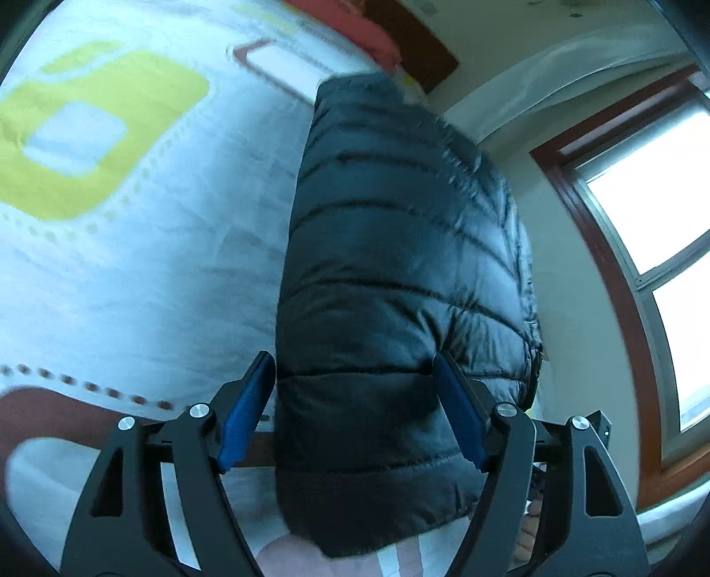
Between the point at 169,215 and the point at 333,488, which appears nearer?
the point at 333,488

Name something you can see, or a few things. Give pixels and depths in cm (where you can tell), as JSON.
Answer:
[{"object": "red pillow", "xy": [355, 26]}, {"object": "black quilted puffer jacket", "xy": [399, 248], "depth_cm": 12.3}, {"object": "window", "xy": [656, 195]}, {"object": "bed sheet", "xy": [133, 266], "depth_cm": 9.8}]

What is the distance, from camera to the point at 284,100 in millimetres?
250

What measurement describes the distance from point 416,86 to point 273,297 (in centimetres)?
169.5

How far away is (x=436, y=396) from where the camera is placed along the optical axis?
0.105m

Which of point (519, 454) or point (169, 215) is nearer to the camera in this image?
point (519, 454)

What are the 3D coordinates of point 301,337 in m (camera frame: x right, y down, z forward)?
(-0.023, 0.021, 0.112)

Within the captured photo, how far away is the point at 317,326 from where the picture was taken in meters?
0.110

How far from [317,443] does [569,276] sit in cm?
86.1

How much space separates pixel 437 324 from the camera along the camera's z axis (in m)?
0.117

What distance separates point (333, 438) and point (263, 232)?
0.127 m

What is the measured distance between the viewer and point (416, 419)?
0.096 metres

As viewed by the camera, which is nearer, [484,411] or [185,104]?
[484,411]

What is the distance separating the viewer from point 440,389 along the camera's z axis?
100 millimetres

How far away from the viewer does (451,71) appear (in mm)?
1297

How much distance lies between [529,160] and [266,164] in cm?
103.3

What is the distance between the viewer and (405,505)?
7.5 centimetres

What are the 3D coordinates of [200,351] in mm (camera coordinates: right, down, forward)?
(-71, 29, 108)
